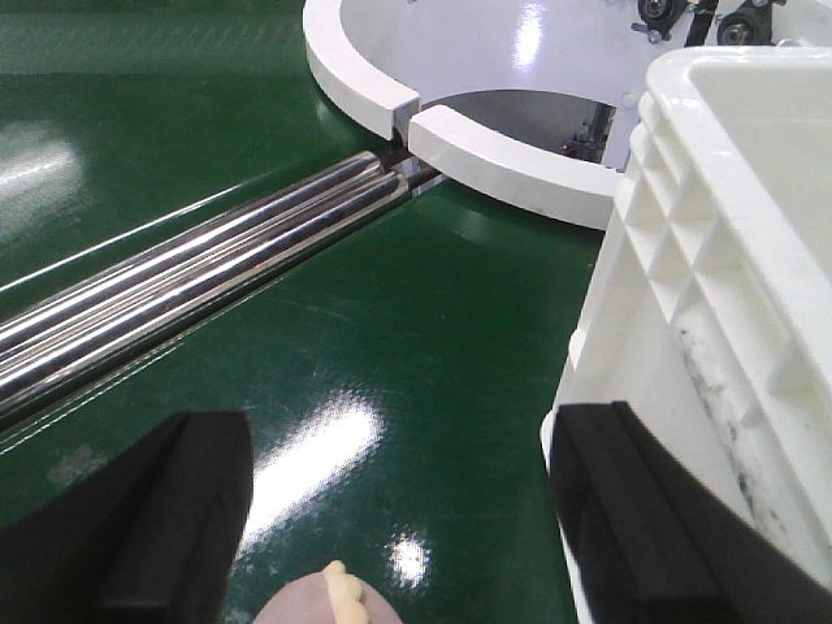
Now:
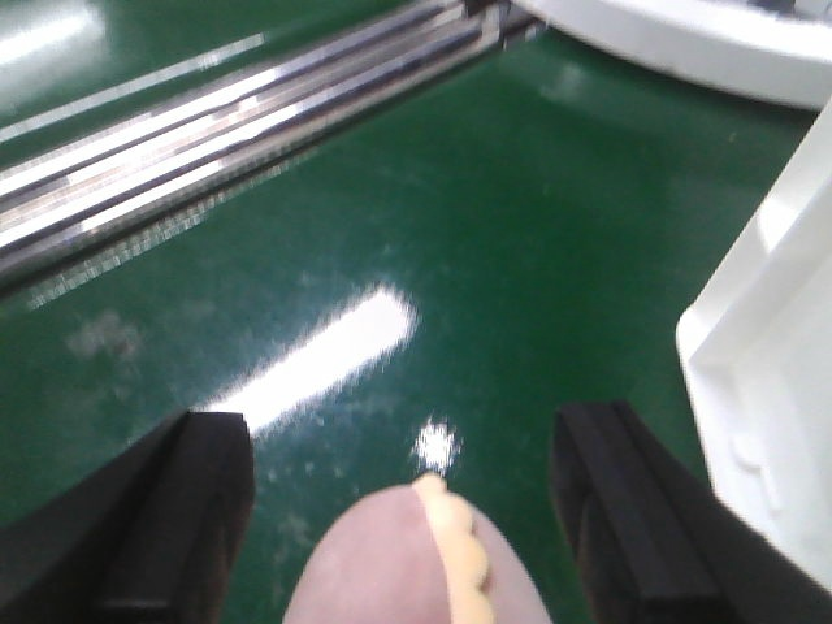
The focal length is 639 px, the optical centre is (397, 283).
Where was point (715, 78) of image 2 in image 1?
[576, 218]
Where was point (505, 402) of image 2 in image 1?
[408, 499]
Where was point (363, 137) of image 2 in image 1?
[296, 279]
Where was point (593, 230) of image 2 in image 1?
[481, 349]
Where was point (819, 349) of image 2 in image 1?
hidden
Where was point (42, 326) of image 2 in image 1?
[27, 461]
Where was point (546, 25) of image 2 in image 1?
[446, 176]
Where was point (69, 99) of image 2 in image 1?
[49, 260]
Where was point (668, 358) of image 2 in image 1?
[538, 452]
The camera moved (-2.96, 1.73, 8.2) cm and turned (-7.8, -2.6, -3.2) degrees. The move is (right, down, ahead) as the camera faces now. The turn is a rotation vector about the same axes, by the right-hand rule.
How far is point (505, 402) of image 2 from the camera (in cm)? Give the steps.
In image 1: (408, 499)
Lens distortion: small
Corrected for the turn = (408, 499) rotated by (7.8, 2.6, 3.2) degrees = (427, 407)
Parallax in x = 427 - 505 = -78 px
Pixels from centre = 427 - 397 = 30 px
Depth = (focal length * move right - pixels from centre * move ahead) / parallax = (639 * (-2.96) - 30 * 8.2) / (-78) = (-1891.44 - 246) / (-78) = -2137.44 / (-78) = 27.4 cm
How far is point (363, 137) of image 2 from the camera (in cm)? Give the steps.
In image 1: (296, 279)
Lens distortion: small
Corrected for the turn = (296, 279) rotated by (7.8, 2.6, 3.2) degrees = (327, 187)
Parallax in y = 187 - 137 = 50 px
Pixels from centre = 187 - 283 = -96 px
Depth = (focal length * move down - pixels from centre * move ahead) / parallax = (639 * 1.73 - (-96) * 8.2) / 50 = (1105.47 - (-787.2)) / 50 = 1892.67 / 50 = 37.9 cm
